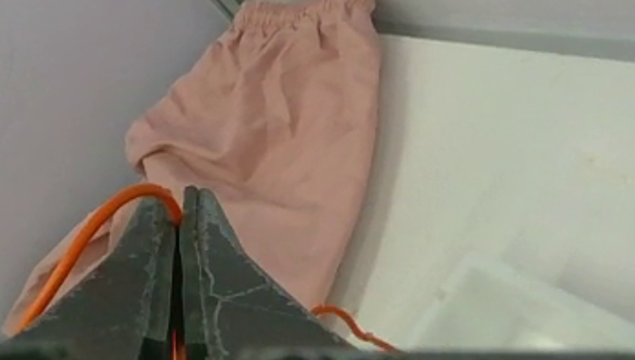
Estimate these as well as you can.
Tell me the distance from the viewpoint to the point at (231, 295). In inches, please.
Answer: approx. 3.6in
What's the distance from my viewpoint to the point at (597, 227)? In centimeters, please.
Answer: approx. 55.5cm
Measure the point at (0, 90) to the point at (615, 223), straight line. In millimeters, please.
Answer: approx. 563mm
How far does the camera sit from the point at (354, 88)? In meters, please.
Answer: approx. 0.697m
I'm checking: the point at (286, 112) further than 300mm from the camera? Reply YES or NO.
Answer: YES
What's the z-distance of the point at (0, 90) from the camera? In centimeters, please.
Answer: approx. 76.0cm
